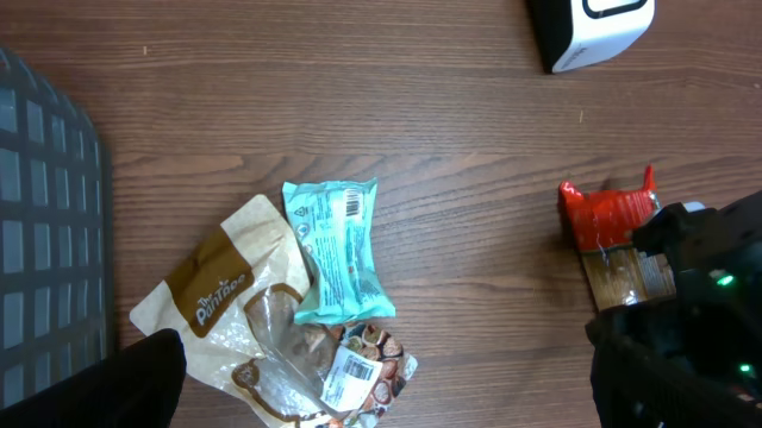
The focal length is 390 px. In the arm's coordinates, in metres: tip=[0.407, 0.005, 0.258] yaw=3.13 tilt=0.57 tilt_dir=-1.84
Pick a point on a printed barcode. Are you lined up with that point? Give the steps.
Printed barcode: pixel (358, 370)
Going straight down, the gripper lands at: (337, 282)
Gap right in the image ~ 0.019 m
Gap up in the image ~ -0.070 m
Image right, in the arm's axes = (cos(yaw), sin(yaw)) = (cos(3.13), sin(3.13)) = (-1.000, 0.012)
Image up, in the arm's axes = (-sin(yaw), cos(yaw)) = (-0.012, -1.000)
Move = gap right * image right + gap up * image up = 0.019 * (-1.000, 0.012) + (-0.070) * (-0.012, -1.000) = (-0.018, 0.070) m
Goal = tip + move = (0.407, 0.005) + (-0.018, 0.070) = (0.389, 0.075) m
Distance to move = sqrt((-0.018)**2 + 0.070**2) = 0.072 m
Lined up (within 0.02 m)? 0.072 >= 0.02, so no
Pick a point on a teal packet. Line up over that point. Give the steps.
Teal packet: pixel (329, 207)
Going straight down, the gripper lands at: (337, 282)
Gap right in the image ~ -0.008 m
Gap up in the image ~ 0.063 m
Image right, in the arm's axes = (cos(yaw), sin(yaw)) = (cos(3.13), sin(3.13)) = (-1.000, 0.012)
Image up, in the arm's axes = (-sin(yaw), cos(yaw)) = (-0.012, -1.000)
Move = gap right * image right + gap up * image up = -0.008 * (-1.000, 0.012) + 0.063 * (-0.012, -1.000) = (0.007, -0.063) m
Goal = tip + move = (0.407, 0.005) + (0.007, -0.063) = (0.414, -0.058) m
Distance to move = sqrt(0.007**2 + (-0.063)**2) = 0.063 m
Lined up before moving (within 0.02 m)? 0.063 >= 0.02, so no
